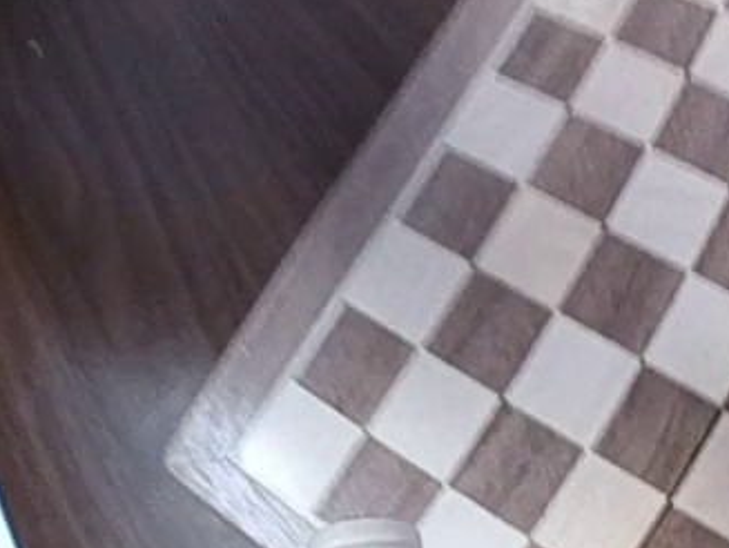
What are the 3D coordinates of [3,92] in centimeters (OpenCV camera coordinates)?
(-18.6, -9.3, 35.1)

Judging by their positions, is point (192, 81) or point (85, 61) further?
point (85, 61)

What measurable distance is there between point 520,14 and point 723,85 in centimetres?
7.5

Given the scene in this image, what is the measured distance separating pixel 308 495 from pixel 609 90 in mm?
162

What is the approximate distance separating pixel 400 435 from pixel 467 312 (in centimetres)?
4.2

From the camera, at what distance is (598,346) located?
8.49 inches

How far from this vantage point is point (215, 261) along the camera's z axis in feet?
0.943

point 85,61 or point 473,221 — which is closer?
point 473,221

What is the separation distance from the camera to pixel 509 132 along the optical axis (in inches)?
9.51

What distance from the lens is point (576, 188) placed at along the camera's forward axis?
23.0 cm

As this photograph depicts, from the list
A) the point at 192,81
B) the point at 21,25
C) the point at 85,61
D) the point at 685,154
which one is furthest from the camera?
the point at 21,25

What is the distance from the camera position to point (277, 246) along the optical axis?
282 mm

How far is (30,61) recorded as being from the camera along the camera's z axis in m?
0.351

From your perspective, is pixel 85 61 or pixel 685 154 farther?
pixel 85 61

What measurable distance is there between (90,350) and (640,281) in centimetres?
21.1

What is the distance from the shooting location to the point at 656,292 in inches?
8.45

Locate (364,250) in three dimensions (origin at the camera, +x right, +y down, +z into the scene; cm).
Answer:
(0.0, -0.8, 24.5)

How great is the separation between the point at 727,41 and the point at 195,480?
9.13 inches

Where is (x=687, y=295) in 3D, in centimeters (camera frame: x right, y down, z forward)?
(9.6, 0.6, 21.1)

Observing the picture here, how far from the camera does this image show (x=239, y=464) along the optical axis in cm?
23.8

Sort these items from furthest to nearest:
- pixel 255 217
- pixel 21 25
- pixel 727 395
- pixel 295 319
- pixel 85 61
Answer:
pixel 21 25, pixel 85 61, pixel 255 217, pixel 295 319, pixel 727 395

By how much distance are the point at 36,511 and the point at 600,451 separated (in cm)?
22.1

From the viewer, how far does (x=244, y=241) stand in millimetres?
286
